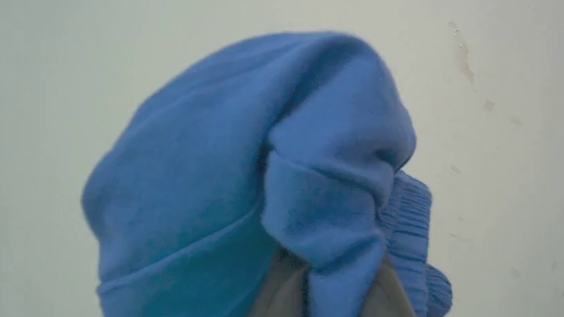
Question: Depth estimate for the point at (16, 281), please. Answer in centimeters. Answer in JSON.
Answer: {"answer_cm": 47.2}

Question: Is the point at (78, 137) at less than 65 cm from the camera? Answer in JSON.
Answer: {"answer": true}

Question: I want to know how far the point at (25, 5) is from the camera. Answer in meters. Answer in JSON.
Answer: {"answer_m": 0.484}

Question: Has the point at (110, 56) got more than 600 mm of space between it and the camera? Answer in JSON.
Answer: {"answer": false}

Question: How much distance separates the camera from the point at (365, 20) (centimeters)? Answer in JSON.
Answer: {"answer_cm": 45.7}

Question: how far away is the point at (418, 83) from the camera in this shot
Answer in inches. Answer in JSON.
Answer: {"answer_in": 17.6}

